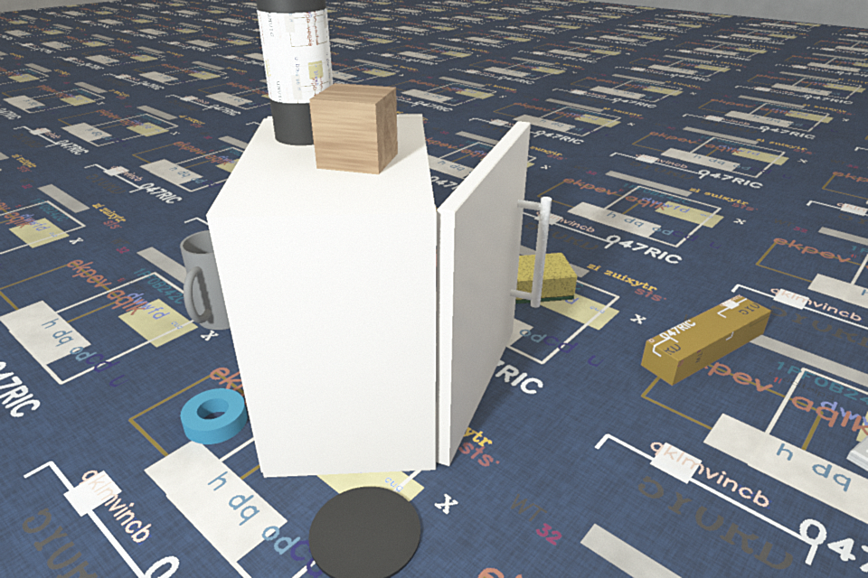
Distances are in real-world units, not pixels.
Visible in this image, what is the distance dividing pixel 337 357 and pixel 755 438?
1.440 feet

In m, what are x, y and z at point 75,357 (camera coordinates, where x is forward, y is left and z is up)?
(0.748, 0.435, -0.083)

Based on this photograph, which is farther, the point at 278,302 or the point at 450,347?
the point at 450,347

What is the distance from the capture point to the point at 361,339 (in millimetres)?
512

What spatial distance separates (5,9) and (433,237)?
370.3 cm

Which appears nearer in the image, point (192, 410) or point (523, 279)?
point (192, 410)

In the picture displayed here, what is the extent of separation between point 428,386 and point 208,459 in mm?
243

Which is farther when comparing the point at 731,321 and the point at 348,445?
the point at 731,321

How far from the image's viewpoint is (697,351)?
2.301 ft

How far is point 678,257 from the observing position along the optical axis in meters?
0.960

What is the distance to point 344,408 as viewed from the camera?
55.1 cm

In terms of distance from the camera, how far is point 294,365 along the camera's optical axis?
522 mm

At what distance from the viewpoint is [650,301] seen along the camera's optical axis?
33.66 inches

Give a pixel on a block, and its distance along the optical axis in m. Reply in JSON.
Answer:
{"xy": [354, 127], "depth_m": 0.502}

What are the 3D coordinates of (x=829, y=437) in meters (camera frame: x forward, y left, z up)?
(0.637, -0.408, -0.154)

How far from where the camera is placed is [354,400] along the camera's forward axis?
1.794ft

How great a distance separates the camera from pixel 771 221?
107.0cm
